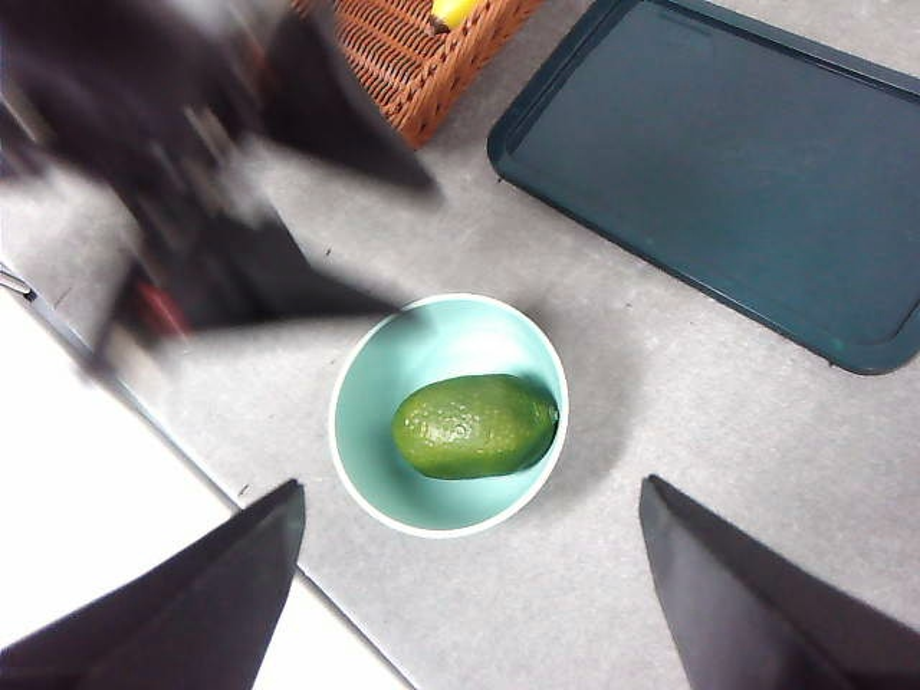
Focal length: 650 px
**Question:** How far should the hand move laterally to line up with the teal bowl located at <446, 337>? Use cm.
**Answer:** 1.5 centimetres to the left

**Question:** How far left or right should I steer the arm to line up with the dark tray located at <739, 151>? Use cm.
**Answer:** 15.4 centimetres to the right

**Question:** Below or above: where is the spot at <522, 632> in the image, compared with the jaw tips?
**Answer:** Below

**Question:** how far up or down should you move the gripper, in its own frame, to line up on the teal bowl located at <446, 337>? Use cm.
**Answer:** 5.6 centimetres down

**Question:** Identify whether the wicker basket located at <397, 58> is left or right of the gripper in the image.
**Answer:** Left

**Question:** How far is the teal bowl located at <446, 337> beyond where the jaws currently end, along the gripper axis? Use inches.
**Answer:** 9.3 inches

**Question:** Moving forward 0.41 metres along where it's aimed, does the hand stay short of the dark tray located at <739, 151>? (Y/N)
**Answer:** N

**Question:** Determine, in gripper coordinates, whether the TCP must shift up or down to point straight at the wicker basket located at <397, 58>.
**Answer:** Up

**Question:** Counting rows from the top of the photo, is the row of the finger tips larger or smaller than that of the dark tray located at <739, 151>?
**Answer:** Larger

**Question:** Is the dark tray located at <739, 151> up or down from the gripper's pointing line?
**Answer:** Up

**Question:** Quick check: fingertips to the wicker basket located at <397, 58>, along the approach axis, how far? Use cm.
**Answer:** 39.1 centimetres

